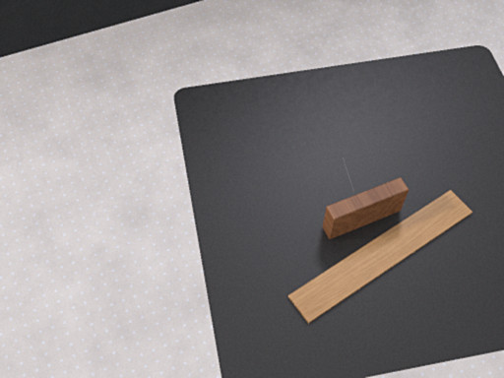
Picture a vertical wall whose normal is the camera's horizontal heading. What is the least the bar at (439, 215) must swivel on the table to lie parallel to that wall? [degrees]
34°.
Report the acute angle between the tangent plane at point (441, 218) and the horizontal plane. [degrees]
0°.
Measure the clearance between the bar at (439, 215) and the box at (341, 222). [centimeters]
1 centimeter.
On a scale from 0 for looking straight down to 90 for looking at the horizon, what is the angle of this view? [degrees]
32°.
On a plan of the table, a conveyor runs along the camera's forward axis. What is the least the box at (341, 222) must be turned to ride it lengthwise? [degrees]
65°.
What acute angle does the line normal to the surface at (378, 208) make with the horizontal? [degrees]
0°.
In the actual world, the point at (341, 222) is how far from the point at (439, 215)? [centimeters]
11 centimeters.
